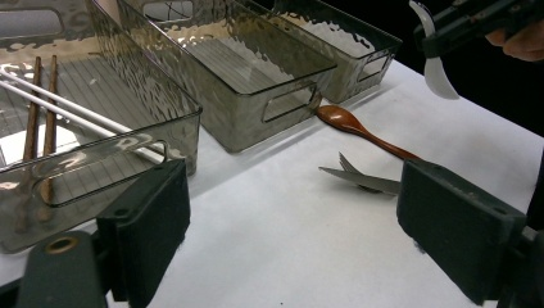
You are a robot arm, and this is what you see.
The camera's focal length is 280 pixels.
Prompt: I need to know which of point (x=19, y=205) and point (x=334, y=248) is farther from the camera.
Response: point (x=334, y=248)

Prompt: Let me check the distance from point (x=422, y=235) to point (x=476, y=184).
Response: approx. 13.5 inches

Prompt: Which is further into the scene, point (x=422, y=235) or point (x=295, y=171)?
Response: point (x=295, y=171)

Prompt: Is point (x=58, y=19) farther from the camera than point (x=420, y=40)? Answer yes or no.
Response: yes

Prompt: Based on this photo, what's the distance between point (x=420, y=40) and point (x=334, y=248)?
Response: approx. 8.6 inches

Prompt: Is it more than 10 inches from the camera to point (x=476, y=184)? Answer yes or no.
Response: yes

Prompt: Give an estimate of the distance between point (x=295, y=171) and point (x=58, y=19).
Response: approx. 13.1 inches

